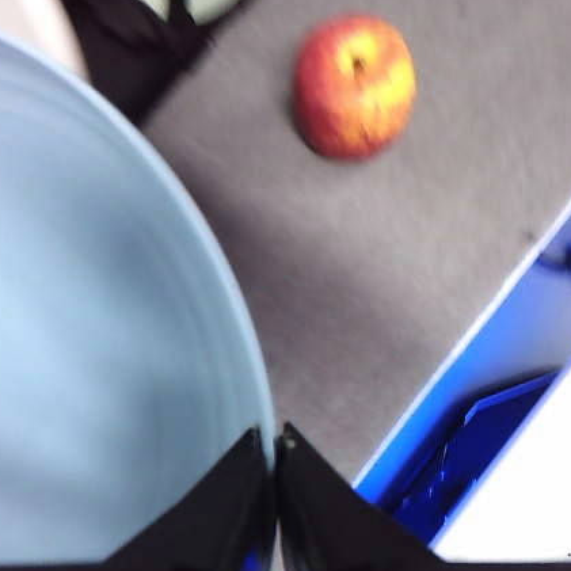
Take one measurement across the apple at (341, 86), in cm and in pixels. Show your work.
Actual span ≈ 6.7 cm
Opposite edges: (294, 86), (415, 86)
Span in pixels = 415 - 294 = 121 px
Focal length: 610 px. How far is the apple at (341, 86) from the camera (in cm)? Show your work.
Distance from the camera = focal length * actual span / span in pixels = 610 * 6.7 / 121 = 33.8 cm
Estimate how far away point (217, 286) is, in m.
0.135
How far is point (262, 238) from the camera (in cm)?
38.2
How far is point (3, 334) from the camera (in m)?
0.173
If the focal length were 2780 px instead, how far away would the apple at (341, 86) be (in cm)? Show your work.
Distance from the camera = focal length * actual span / span in pixels = 2780 * 6.7 / 121 = 153.9 cm
